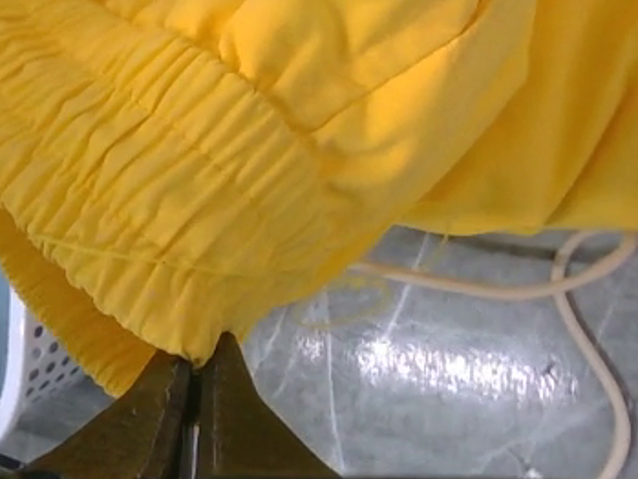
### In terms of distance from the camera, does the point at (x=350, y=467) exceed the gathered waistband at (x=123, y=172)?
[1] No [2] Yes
2

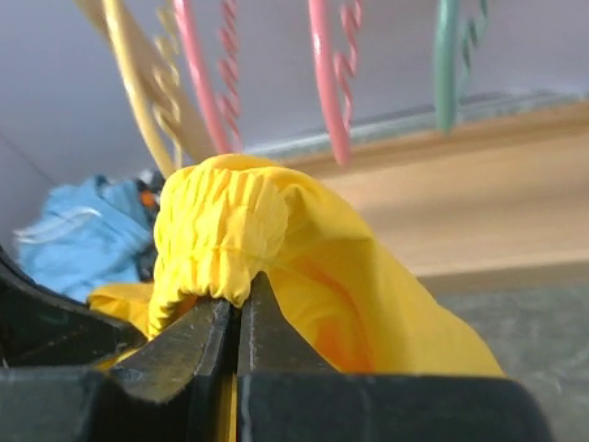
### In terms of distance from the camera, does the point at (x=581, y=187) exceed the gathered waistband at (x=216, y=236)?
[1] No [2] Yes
2

